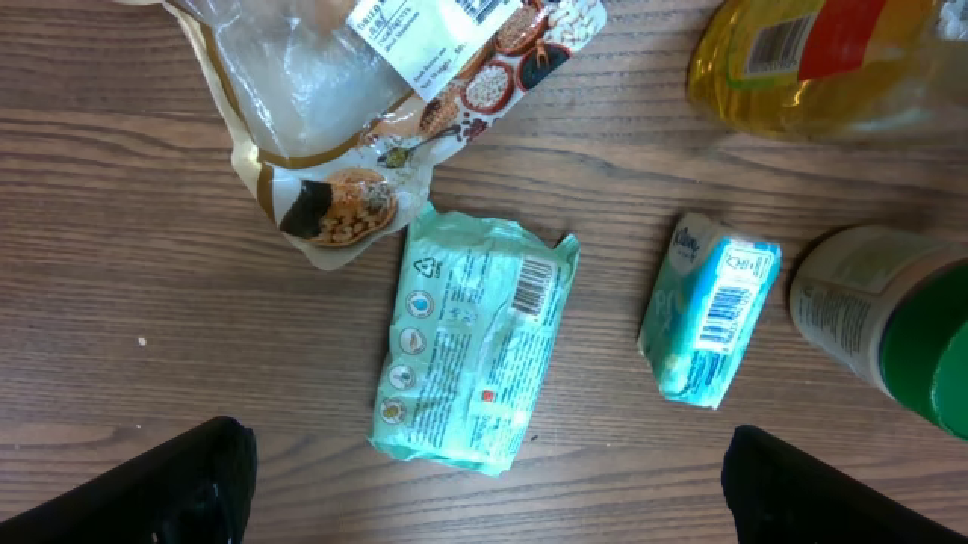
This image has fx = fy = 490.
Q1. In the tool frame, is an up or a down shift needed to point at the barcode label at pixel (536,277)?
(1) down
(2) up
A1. 1

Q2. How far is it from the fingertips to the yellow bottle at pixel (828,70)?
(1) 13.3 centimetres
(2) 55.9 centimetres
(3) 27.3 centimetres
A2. 1

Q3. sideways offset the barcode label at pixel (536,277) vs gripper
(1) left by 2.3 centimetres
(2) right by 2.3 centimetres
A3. 2

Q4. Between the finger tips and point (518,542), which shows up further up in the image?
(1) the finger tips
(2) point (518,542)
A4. 1

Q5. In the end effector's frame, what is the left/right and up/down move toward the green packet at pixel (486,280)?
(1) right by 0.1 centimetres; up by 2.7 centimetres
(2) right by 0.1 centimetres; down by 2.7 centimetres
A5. 2

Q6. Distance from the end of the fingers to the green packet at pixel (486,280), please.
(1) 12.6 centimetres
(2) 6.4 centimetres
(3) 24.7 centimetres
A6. 1

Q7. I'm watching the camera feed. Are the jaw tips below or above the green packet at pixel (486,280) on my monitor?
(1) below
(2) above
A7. 1

